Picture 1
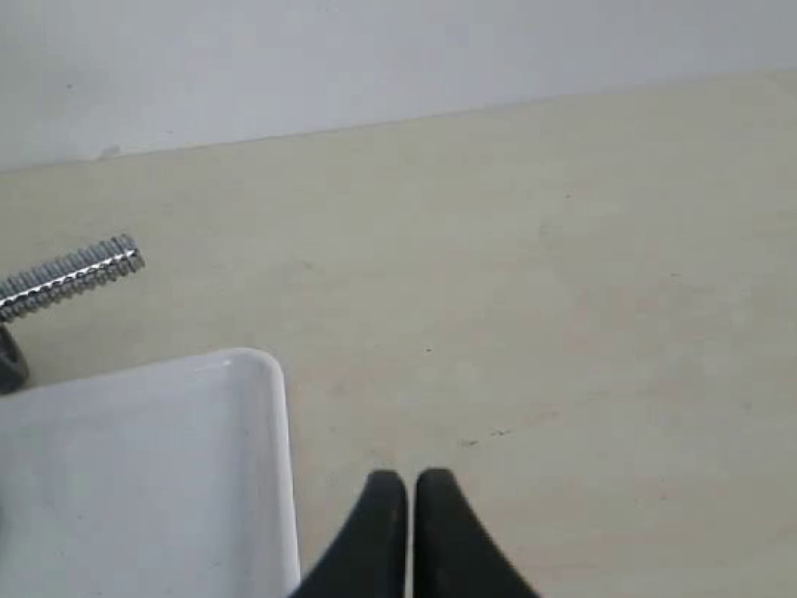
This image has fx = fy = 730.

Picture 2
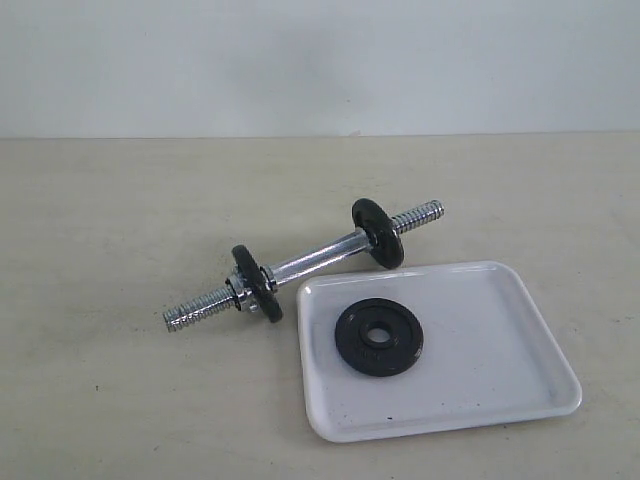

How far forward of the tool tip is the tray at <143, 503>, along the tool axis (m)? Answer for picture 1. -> Around 0.188 m forward.
